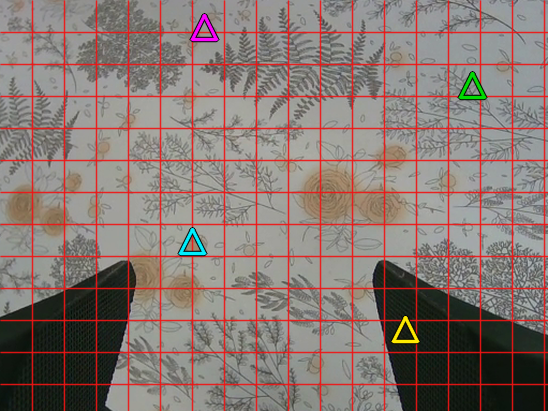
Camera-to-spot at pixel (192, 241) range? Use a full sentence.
The camera is separated from the spot at pixel (192, 241) by 34.9 centimetres.
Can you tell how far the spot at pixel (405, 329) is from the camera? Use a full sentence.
The camera is separated from the spot at pixel (405, 329) by 11.9 centimetres.
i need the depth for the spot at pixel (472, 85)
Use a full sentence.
The camera is separated from the spot at pixel (472, 85) by 32.7 centimetres.
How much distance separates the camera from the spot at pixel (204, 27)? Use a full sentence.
From the viewpoint of this photo, the spot at pixel (204, 27) is 38.8 centimetres away.
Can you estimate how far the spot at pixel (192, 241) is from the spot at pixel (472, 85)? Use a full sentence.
Between the spot at pixel (472, 85) and the spot at pixel (192, 241), the distance is 25.1 centimetres.
